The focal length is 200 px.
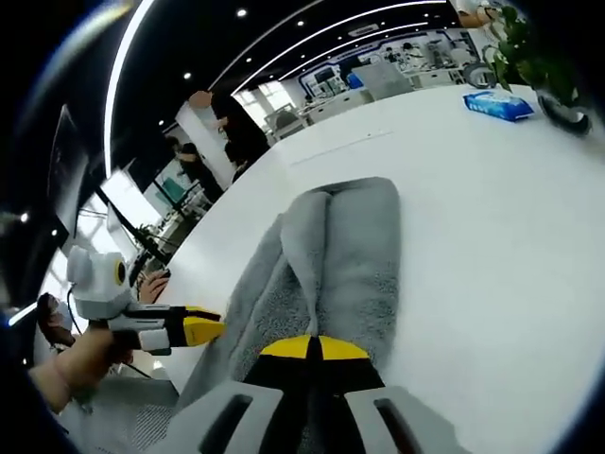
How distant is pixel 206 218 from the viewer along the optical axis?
2.314 feet

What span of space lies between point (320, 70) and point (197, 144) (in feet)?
12.827

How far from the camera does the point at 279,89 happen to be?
498.2 centimetres

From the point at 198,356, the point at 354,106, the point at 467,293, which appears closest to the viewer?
the point at 467,293

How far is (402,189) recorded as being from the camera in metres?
0.217

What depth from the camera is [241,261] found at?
0.295m

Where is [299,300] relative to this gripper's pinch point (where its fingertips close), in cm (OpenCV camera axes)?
(-2.0, -0.8, 2.9)

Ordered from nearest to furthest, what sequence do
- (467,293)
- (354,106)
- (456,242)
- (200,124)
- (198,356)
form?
(467,293)
(456,242)
(198,356)
(354,106)
(200,124)

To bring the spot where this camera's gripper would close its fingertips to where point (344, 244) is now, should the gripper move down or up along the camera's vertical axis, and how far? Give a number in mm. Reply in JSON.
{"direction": "up", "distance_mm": 52}

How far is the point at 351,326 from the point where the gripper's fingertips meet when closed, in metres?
0.017

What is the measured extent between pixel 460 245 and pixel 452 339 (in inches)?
3.05

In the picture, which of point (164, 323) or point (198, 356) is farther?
point (198, 356)

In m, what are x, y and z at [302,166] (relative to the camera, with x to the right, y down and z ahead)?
(-0.017, -0.186, 0.475)

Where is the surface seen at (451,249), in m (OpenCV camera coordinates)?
(0.114, 0.007, 0.132)

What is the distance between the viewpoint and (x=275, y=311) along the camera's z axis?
157mm

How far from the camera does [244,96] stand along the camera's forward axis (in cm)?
444.9

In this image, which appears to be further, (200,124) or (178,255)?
(200,124)

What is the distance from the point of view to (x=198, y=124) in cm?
305.8

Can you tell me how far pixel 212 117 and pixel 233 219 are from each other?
4.098 meters

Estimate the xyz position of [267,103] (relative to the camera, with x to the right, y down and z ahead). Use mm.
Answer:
(-1277, -4188, 4925)

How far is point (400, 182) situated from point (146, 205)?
441.9cm

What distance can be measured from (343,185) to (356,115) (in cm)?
63.7

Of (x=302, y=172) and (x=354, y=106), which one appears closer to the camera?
(x=302, y=172)

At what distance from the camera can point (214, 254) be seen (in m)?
0.380

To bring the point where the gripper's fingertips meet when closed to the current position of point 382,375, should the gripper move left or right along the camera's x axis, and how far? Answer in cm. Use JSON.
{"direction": "right", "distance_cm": 3.5}

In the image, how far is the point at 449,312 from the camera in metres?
0.103

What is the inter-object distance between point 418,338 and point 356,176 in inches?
9.96
